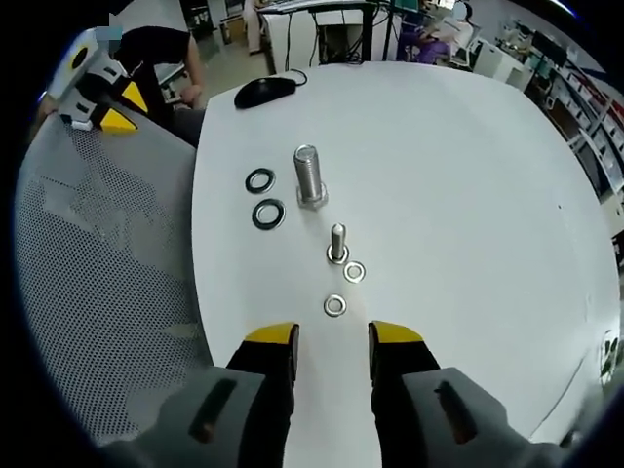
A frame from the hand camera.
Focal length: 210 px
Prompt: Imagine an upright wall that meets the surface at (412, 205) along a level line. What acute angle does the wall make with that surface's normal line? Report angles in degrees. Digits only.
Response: 0

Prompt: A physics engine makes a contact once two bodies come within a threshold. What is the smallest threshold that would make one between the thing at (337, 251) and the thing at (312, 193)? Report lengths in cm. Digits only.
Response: 3.8

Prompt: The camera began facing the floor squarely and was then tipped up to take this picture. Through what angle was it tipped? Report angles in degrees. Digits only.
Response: 23

